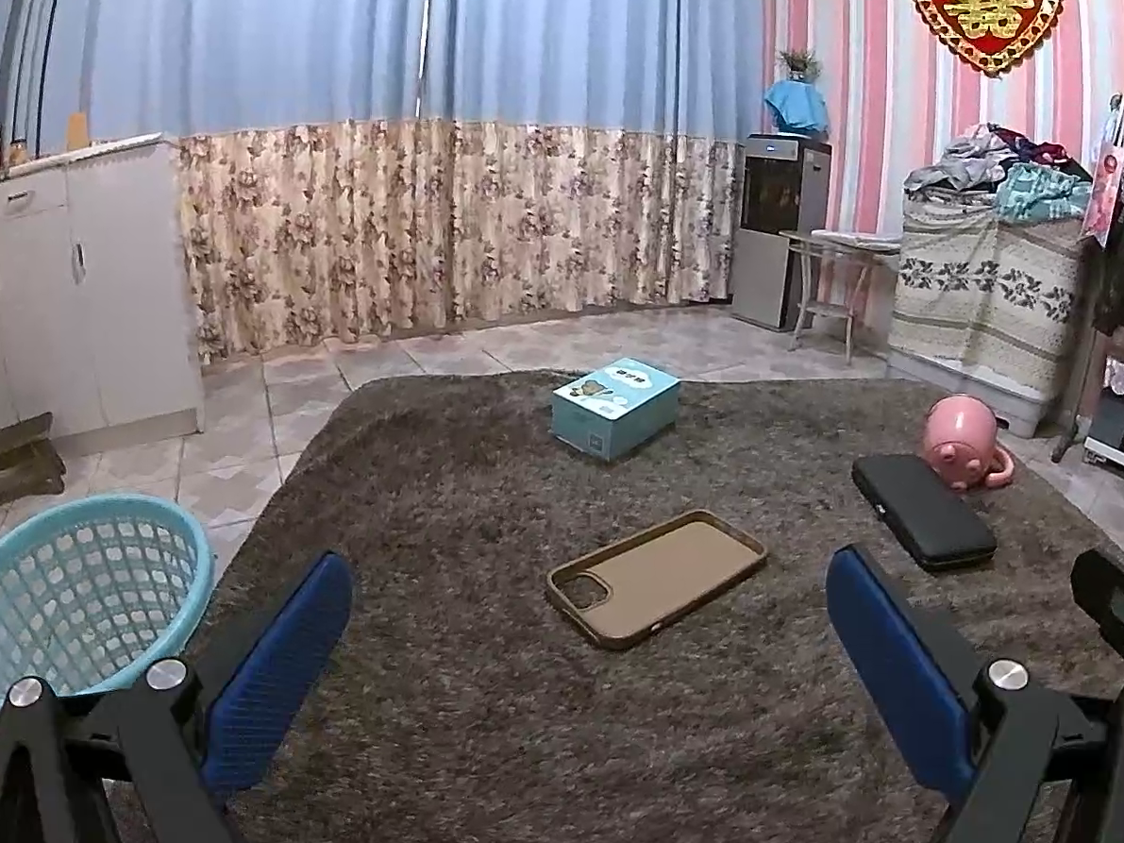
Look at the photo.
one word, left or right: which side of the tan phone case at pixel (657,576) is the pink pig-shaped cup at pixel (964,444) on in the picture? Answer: right
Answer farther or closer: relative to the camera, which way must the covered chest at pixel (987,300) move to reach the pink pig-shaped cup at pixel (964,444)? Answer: closer
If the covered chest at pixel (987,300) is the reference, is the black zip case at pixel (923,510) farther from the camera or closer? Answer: closer
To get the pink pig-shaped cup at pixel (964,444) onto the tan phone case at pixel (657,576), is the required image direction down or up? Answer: down
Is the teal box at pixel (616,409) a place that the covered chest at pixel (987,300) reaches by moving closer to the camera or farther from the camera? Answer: closer
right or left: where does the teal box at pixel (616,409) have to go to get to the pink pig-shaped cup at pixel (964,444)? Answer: right
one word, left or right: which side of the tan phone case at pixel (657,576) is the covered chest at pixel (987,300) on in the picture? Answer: right
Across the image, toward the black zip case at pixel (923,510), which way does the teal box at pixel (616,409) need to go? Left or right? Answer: right
